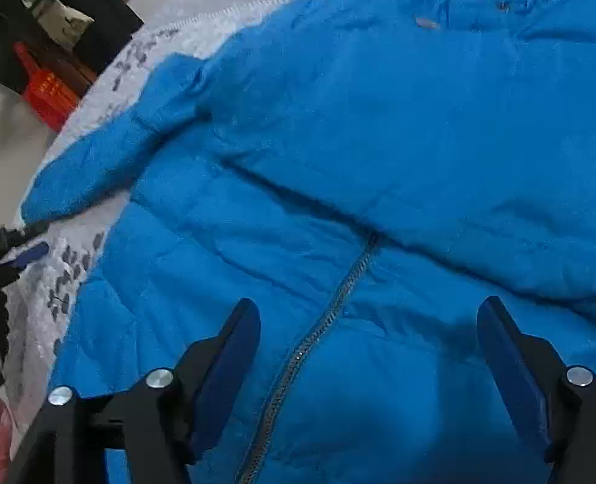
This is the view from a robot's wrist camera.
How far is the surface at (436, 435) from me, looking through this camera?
11.8 cm from the camera.
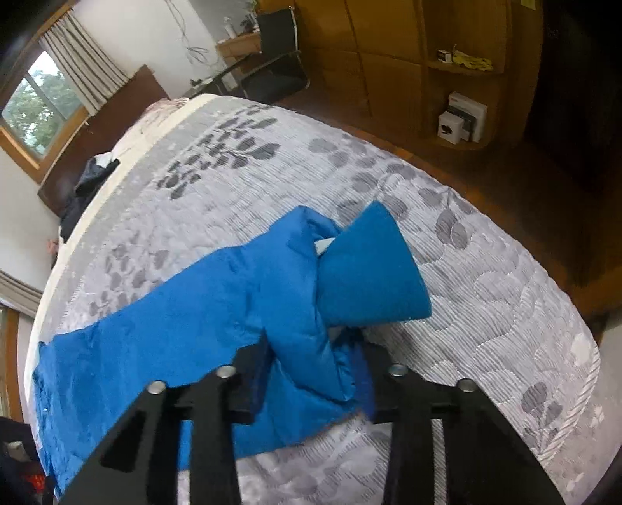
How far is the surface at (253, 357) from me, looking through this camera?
8.9 cm from the camera.
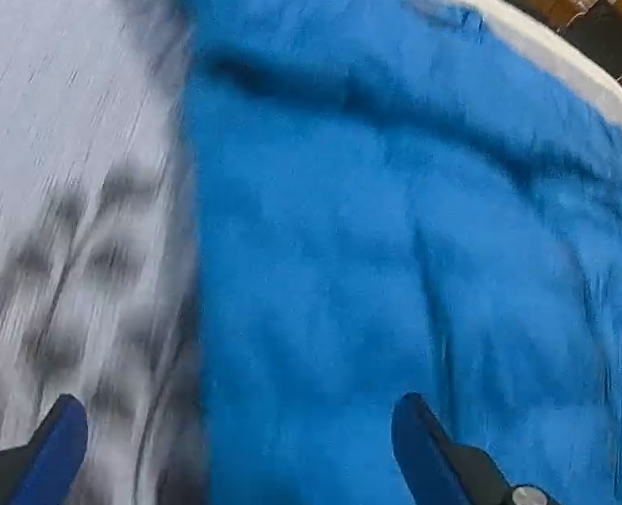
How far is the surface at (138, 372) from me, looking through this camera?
15.5 cm from the camera.
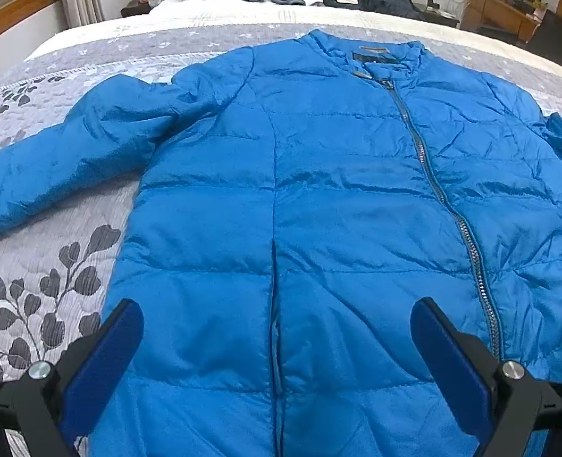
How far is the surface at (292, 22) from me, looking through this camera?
52.5 cm from the camera.
